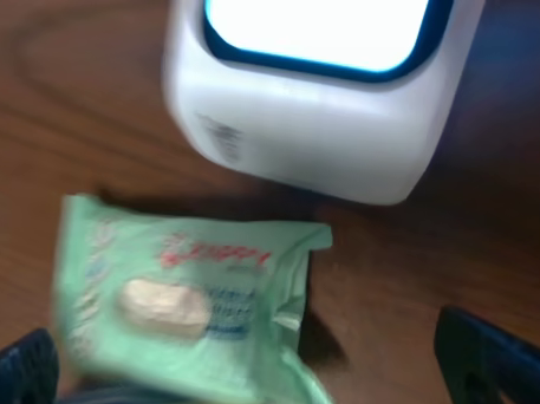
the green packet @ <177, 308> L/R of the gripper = Left
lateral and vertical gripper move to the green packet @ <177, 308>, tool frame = Left by 25 millimetres, then down by 40 millimetres
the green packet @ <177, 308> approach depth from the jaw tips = 66 millimetres
